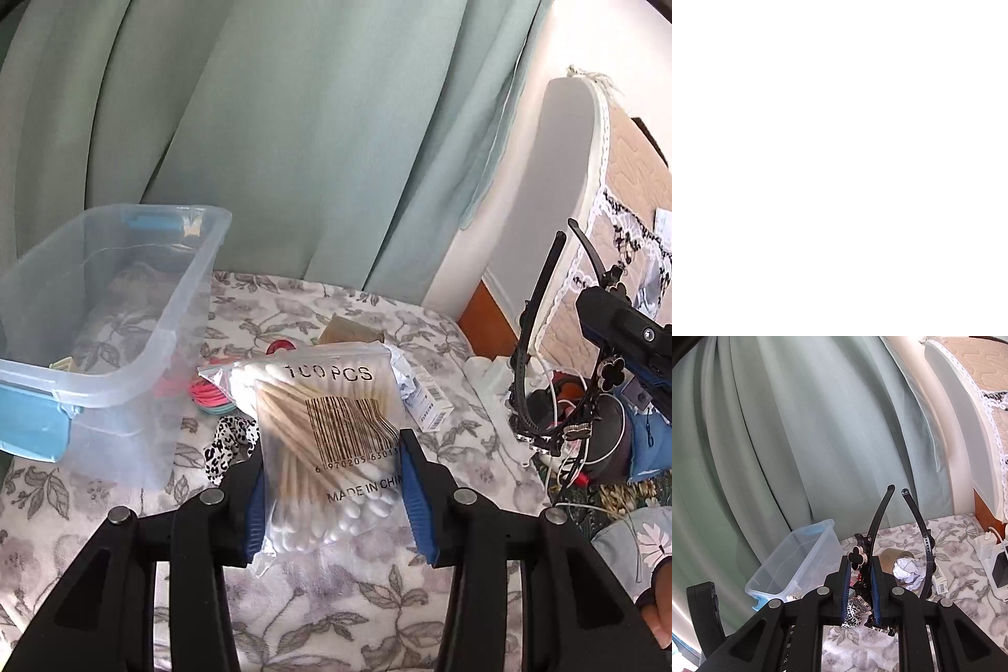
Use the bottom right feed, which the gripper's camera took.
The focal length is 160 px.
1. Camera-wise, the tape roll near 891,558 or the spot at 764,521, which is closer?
The tape roll near 891,558.
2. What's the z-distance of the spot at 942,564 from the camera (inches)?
12.4 inches.
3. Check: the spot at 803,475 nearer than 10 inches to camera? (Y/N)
N.
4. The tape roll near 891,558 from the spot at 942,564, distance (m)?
0.141 meters.
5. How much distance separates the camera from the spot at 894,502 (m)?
0.497 meters.
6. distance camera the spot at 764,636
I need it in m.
0.041 meters.
